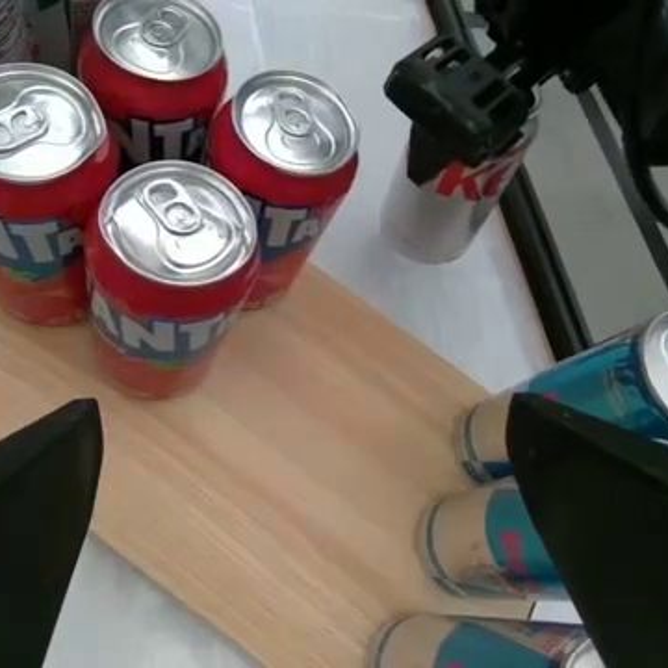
the wooden board at (266, 466) offset from fingertips along pointing direction (m) = 0.180
Up/down to aim the fingers at the wooden board at (266, 466) (camera frame) = down
